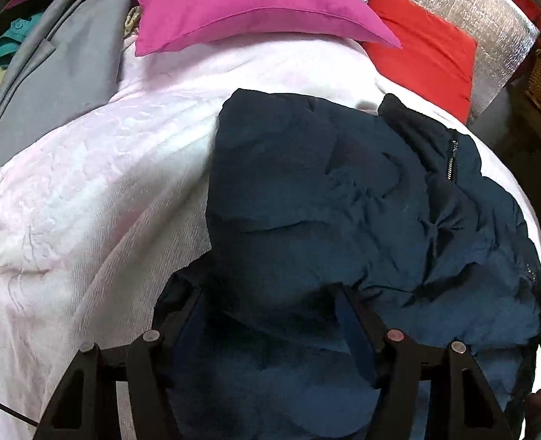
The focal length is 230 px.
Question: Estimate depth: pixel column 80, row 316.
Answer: Approximately 0.102 m.

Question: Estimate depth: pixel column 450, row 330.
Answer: Approximately 0.104 m.

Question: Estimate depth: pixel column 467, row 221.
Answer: Approximately 0.133 m.

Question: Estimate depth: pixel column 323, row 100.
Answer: Approximately 0.232 m.

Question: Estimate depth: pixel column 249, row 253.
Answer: Approximately 0.118 m.

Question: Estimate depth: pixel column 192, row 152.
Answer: Approximately 0.183 m.

